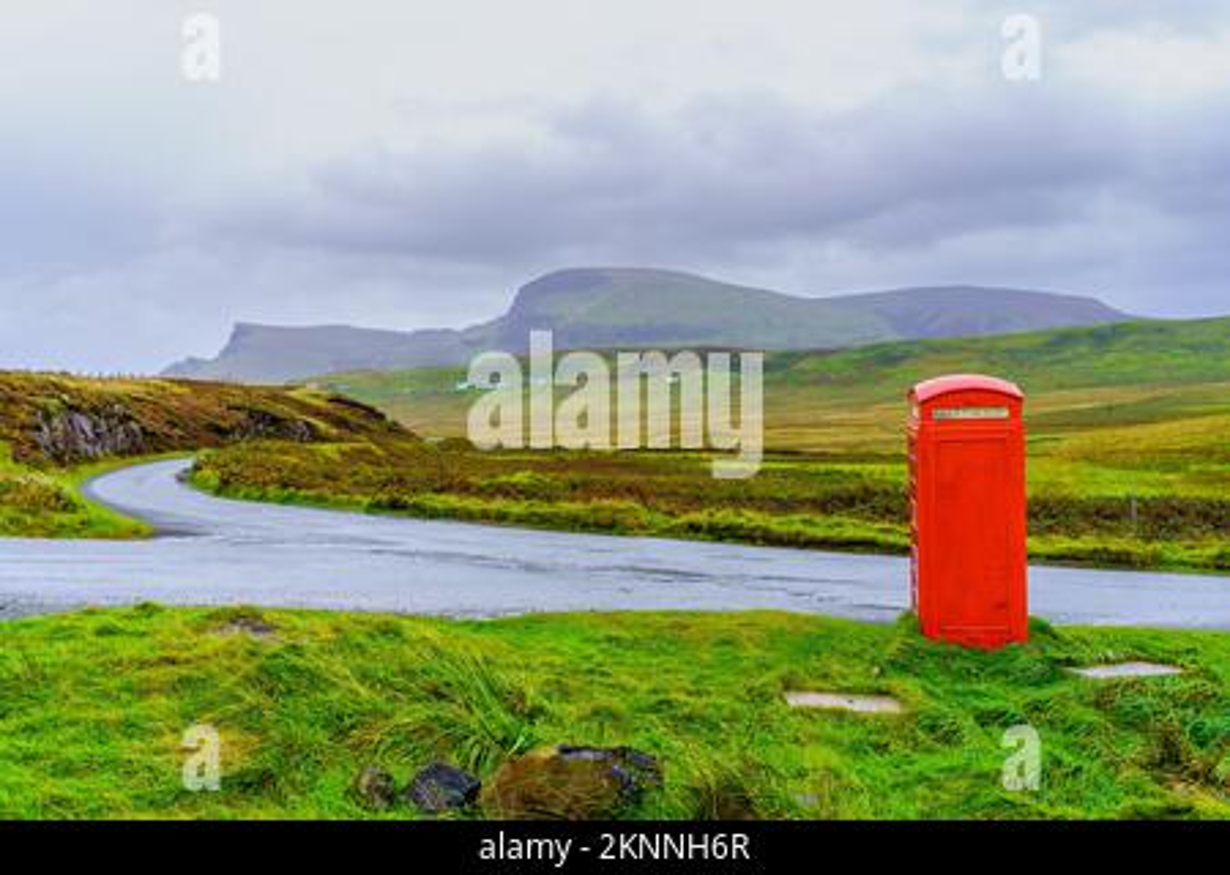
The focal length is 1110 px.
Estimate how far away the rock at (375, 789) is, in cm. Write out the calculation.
Endpoints: (375, 766), (375, 808)
Physical span ≈ 26.0 cm
Span in pixels = 808 - 766 = 42 px
Distance from the camera = focal length * physical span / span in pixels = 1110 * 26.0 / 42 = 687.1 cm
